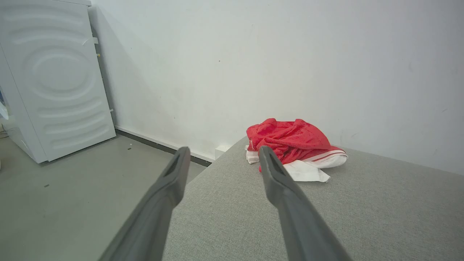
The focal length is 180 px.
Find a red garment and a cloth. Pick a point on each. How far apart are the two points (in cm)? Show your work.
Red garment: pixel (294, 138), depth ≈ 38.6 cm
Cloth: pixel (305, 171), depth ≈ 34.1 cm
Offset in the image plane ≈ 6.1 cm
Depth offset = 38.6 − 34.1 = 4.5 cm
Distance = √(offset in the image plane² + depth offset²) = √(6.1² + 4.5²) = 7.6 cm
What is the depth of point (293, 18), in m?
0.589
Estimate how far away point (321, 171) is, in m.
0.349
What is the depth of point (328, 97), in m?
0.618
